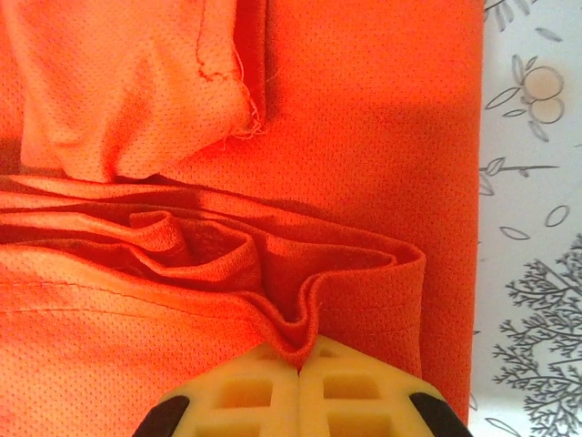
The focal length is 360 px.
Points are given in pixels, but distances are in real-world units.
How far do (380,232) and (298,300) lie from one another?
2.9 centimetres

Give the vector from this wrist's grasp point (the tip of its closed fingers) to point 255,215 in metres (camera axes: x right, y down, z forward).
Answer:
(-0.012, -0.036, 0.005)

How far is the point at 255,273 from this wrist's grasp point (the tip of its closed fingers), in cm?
2.4

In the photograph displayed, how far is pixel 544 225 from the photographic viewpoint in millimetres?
98

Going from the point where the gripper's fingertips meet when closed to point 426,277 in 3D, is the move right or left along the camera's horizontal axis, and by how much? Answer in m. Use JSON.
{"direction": "right", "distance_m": 0.035}

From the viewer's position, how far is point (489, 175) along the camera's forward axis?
0.328 feet

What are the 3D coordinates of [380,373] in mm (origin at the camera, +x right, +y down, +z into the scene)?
(17, 31, 70)

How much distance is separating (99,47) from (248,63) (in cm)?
4.3

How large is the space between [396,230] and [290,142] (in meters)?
0.039

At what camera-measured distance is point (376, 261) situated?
9.3 centimetres

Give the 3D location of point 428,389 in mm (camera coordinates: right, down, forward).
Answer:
(25, 31, 64)

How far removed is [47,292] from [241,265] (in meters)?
0.055

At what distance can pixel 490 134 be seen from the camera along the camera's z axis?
0.329 feet

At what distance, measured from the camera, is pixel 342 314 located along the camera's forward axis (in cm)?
8.8

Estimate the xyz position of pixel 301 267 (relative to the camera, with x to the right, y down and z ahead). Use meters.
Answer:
(0.002, 0.013, 0.095)

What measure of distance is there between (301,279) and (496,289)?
0.055 m

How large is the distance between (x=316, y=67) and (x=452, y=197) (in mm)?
53

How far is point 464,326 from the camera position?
0.096 m

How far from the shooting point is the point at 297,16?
0.102 meters

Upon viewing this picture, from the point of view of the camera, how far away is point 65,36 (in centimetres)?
10.1

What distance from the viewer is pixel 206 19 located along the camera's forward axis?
3.42 inches

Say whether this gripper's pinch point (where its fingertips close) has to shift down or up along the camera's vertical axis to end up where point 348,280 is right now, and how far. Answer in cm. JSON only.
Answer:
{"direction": "up", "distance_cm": 2.0}
